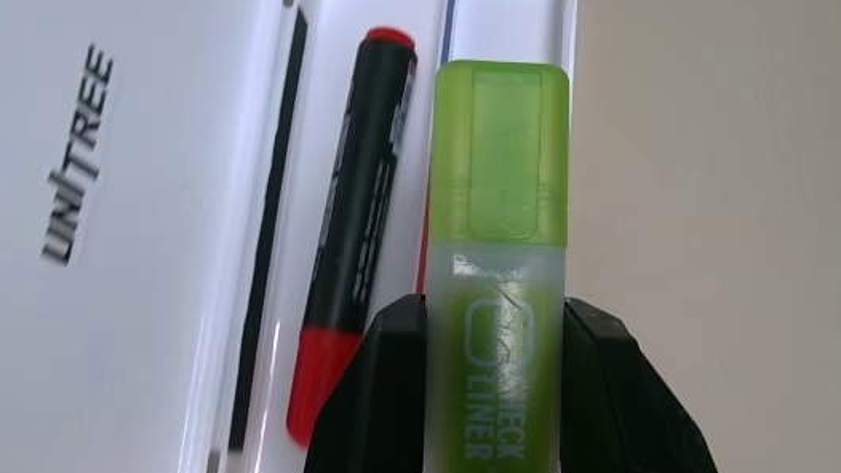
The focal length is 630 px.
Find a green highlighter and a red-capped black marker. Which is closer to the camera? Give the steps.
Green highlighter: pixel (498, 221), depth ≈ 10.6 cm
Red-capped black marker: pixel (384, 67), depth ≈ 18.2 cm
Compare the depths: 10.6 < 18.2
Closer to the camera: green highlighter
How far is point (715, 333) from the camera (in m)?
0.17
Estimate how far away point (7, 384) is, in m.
0.13
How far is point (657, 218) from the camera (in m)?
0.17
